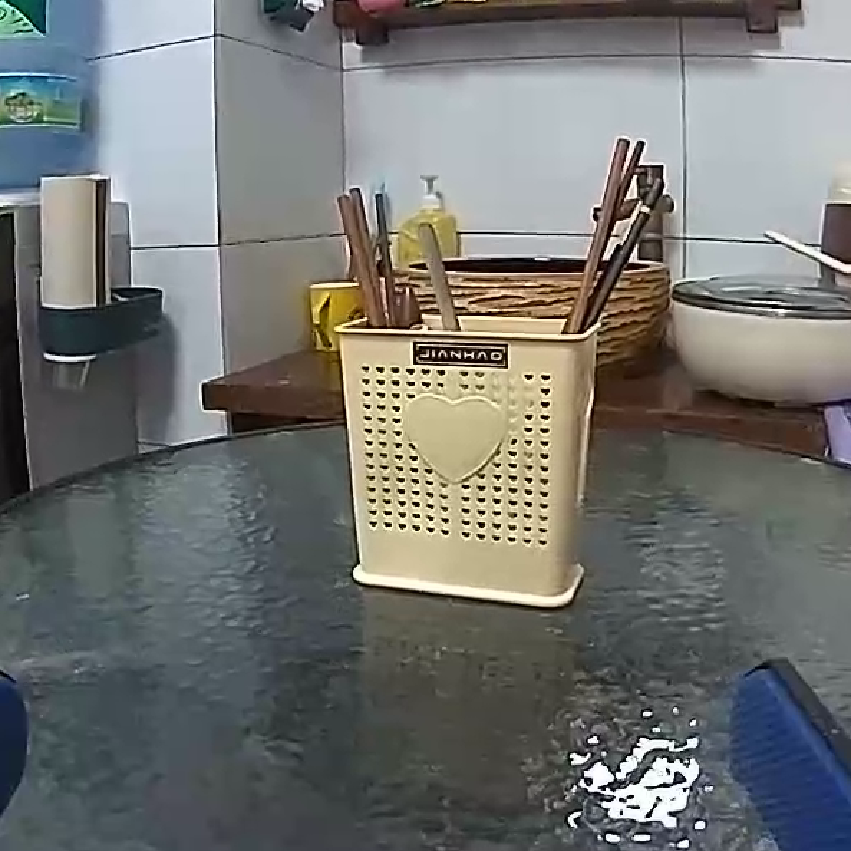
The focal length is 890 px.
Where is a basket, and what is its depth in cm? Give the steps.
Location: (467, 428)
Edges: (350, 451), (584, 465)
Size in pixels = sqrt((584 - 350)**2 + (465 - 451)**2) = 234 px
True size ~ 13.4 cm
Depth = focal length * true size / size in pixels = 890 * 13.4 / 234 = 51.0 cm
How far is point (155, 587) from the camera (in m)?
0.532
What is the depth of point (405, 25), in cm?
140.7
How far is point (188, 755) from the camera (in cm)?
35.7
